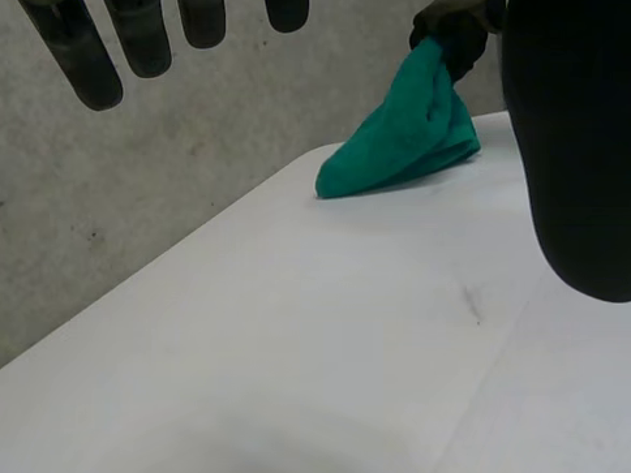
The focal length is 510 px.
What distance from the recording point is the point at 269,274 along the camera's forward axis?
0.528 metres

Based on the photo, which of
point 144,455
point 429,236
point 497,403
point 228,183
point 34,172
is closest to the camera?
point 497,403

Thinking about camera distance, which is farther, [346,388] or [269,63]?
[269,63]

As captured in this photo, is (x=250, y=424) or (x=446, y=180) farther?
(x=446, y=180)

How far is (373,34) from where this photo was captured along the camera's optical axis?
1.109 metres

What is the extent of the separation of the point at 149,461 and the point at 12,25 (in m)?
0.546

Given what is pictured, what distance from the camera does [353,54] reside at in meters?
1.062

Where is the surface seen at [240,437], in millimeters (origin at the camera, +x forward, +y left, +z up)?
(326, 48, -127)

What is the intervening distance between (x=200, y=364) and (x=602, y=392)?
11.43 inches

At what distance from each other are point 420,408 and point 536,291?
12.0 cm

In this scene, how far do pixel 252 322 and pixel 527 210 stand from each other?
258 millimetres

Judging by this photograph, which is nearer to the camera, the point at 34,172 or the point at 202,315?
the point at 202,315

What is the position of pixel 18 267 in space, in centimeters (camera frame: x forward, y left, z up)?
(60.8, 36.0, -3.8)

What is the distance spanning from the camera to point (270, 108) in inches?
35.29

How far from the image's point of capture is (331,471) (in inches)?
10.88

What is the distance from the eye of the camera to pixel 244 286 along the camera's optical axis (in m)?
0.525

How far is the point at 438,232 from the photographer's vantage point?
18.40 inches

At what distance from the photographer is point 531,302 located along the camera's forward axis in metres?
0.338

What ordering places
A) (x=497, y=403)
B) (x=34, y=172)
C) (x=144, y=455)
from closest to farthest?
1. (x=497, y=403)
2. (x=144, y=455)
3. (x=34, y=172)

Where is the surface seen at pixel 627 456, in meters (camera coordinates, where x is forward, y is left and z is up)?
(0.225, -0.134, -0.095)

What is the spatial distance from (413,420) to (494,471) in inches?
2.13

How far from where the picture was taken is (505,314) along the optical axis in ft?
1.110

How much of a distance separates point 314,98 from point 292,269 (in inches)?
21.72
